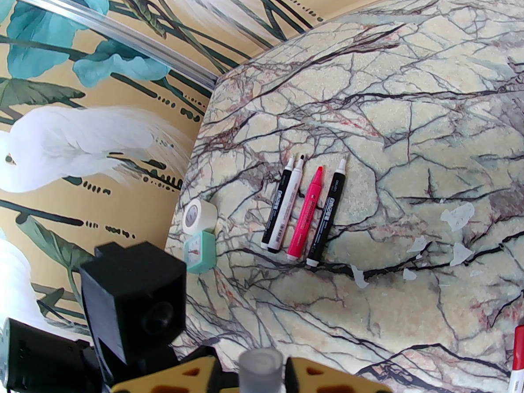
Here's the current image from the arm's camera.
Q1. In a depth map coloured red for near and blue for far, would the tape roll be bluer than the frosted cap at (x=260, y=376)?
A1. yes

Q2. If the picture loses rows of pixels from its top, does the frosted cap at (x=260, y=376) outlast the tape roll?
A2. yes

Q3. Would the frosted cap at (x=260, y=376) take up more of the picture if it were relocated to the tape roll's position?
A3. no

